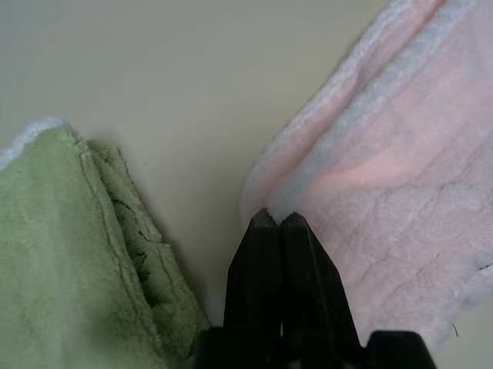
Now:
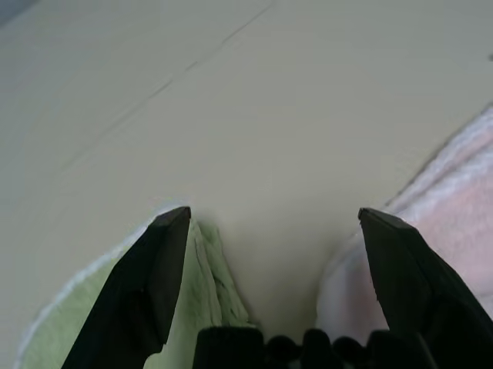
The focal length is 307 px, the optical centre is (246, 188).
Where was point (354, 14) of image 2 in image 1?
out of view
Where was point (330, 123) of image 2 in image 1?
[238, 14]
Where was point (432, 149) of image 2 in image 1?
[346, 38]
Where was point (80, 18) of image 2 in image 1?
out of view
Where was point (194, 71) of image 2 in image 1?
out of view
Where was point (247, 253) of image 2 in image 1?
[156, 171]
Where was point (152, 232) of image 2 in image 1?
on the gripper
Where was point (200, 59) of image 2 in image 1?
out of view
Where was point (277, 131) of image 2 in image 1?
[178, 28]
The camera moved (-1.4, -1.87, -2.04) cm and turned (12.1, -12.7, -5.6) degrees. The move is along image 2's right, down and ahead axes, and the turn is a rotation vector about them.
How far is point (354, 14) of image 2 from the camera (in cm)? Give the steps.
In image 1: out of view, so can't triangulate
Estimated depth ~ 28.7 cm
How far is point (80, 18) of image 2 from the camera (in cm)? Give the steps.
In image 1: out of view, so can't triangulate
Estimated depth ~ 52.2 cm
